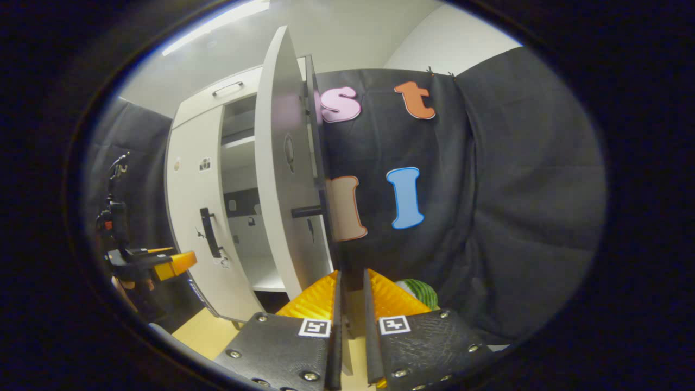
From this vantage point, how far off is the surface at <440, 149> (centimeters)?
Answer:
70.1cm
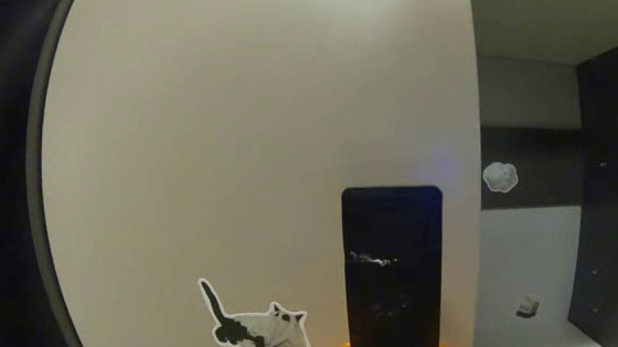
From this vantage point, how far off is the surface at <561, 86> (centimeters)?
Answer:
36.0cm
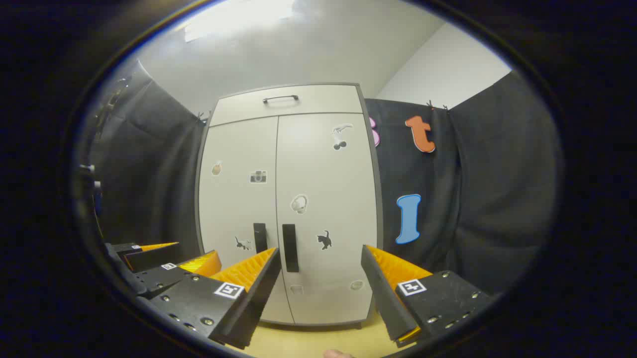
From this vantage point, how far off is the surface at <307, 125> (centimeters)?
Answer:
42.5cm
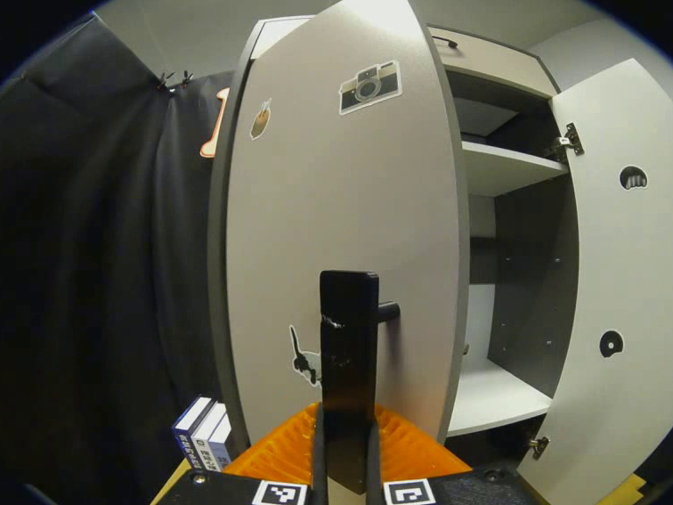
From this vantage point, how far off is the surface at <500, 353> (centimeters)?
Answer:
16.4cm
